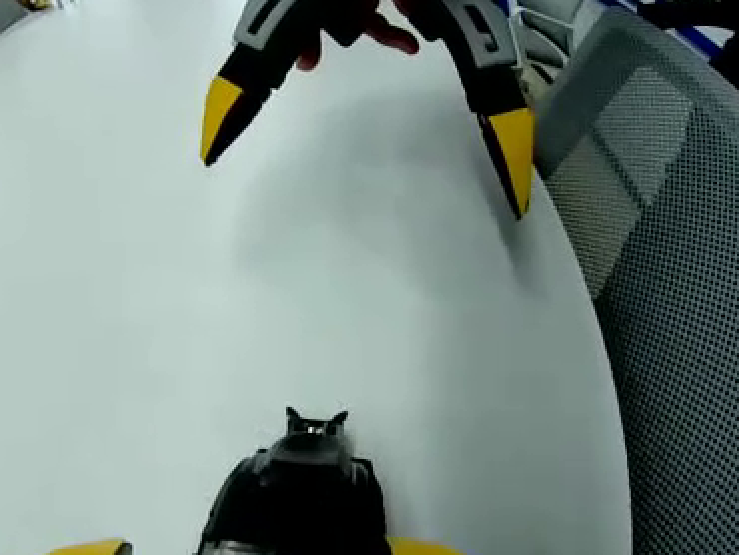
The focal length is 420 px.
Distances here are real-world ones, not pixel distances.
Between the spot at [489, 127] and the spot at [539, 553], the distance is 20 cm.
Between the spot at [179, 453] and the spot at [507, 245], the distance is 22 cm.
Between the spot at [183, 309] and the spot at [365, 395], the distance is 11 cm.
